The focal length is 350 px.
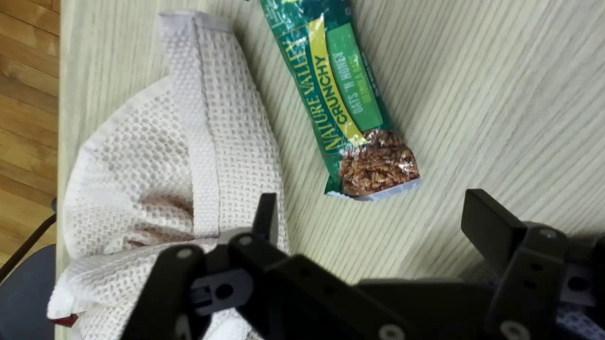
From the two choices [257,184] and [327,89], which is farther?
[257,184]

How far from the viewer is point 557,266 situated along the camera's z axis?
0.311ft

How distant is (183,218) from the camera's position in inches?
8.82

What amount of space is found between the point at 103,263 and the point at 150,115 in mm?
100

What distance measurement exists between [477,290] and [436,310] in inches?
0.64

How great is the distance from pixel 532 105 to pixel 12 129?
4.500ft

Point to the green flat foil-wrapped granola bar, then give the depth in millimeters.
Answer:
(338,95), 174 millimeters

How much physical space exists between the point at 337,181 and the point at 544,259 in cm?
11.4

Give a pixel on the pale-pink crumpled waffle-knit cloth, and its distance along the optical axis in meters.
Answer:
(241, 118), 0.191 meters

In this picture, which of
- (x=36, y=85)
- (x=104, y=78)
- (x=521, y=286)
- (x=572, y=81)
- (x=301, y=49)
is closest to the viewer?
(x=521, y=286)

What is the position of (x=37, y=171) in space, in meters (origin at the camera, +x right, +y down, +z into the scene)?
(-0.883, 0.003, 1.145)

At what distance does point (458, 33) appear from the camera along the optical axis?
0.182m

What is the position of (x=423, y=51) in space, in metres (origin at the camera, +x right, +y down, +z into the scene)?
(0.064, -0.064, 0.187)

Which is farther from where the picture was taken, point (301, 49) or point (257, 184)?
point (257, 184)

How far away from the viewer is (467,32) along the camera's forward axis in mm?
181

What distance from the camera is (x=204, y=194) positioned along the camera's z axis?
0.215 metres

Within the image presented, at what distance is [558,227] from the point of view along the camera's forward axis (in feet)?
0.735

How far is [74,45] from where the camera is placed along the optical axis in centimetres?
20.2

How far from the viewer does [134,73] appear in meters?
0.205
